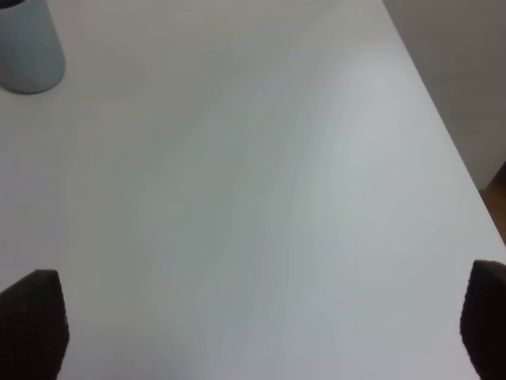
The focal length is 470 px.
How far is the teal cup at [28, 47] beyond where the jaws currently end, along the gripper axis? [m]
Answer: 0.310 m
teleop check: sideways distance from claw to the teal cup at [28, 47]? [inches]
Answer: 7.3 in left
